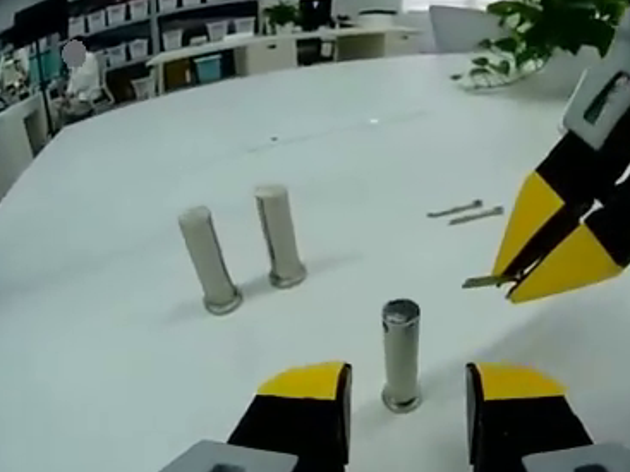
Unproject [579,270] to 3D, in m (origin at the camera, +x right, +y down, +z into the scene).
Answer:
(0.092, 0.014, 0.104)

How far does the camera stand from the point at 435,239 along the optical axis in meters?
0.261

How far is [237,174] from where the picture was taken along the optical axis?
0.395 metres

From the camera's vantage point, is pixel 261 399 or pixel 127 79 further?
pixel 127 79

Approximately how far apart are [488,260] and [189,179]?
12.83 inches

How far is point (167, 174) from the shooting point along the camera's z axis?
1.384ft

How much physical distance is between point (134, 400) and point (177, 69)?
498.8 centimetres

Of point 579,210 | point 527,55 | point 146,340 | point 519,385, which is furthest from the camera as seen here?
point 527,55

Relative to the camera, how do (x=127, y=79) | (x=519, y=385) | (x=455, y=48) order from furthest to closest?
(x=127, y=79) → (x=455, y=48) → (x=519, y=385)

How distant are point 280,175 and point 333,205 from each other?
8.8cm

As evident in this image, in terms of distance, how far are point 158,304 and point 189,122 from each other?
46.2cm

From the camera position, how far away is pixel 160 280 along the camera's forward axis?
0.841 feet

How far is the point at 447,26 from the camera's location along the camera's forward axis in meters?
1.163

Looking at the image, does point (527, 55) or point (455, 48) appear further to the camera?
point (455, 48)

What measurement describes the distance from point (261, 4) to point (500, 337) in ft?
17.787

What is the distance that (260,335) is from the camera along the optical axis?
8.13 inches

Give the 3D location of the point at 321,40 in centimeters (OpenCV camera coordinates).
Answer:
(-1.1, -219.2, 370.7)

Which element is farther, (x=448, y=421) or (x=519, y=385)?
(x=448, y=421)

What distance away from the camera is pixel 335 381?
0.311ft

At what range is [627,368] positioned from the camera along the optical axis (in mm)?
135

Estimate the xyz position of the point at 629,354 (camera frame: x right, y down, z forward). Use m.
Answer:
(0.171, 0.074, 0.141)

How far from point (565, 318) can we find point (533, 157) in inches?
10.37

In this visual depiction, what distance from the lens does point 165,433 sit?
0.156 meters
